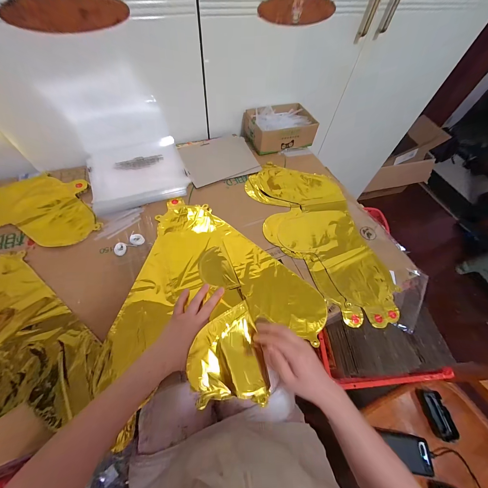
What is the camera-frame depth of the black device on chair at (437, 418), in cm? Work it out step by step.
Edge pixels: (425, 389), (450, 442)
True size parallel to the image plane ≈ 16.6 cm
Size in pixels = √((450 - 425)² + (442 - 389)²) = 59 px
Focal length ≈ 210 px
Distance from the camera = focal length · true size / size in pixels = 210 · 16.6 / 59 = 59.1 cm
